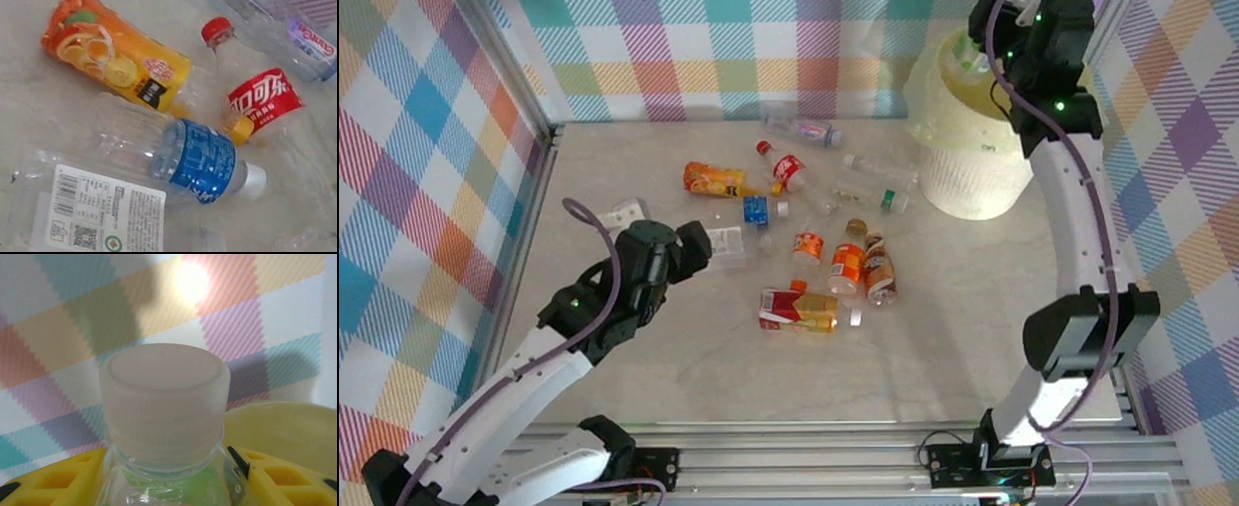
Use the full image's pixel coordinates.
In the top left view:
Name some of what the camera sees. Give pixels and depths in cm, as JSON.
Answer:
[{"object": "white printed label", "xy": [109, 230], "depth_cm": 30.3}, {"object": "orange juice bottle", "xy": [109, 56], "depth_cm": 38.8}, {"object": "blue-labelled bottle", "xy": [200, 160], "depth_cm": 36.0}]

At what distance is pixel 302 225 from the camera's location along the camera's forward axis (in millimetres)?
459

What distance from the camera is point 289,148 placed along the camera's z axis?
1.477 ft

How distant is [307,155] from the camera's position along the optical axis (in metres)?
0.440

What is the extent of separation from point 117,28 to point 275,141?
18.4 cm

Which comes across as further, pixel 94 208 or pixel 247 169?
pixel 247 169

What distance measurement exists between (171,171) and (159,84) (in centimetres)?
8.0

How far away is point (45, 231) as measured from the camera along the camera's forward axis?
0.911 ft

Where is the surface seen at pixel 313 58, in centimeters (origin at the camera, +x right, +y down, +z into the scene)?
(15.5, -7.2, 54.4)

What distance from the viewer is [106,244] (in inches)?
11.64

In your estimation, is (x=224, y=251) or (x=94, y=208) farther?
(x=224, y=251)

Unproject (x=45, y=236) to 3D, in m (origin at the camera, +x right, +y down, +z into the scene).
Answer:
(-0.076, 0.069, 0.276)

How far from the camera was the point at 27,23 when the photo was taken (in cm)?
42.8

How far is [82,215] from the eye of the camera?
0.978 ft

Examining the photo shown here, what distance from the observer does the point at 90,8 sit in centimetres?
38.6

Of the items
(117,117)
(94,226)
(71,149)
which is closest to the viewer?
(94,226)

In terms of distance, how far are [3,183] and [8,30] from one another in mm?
156
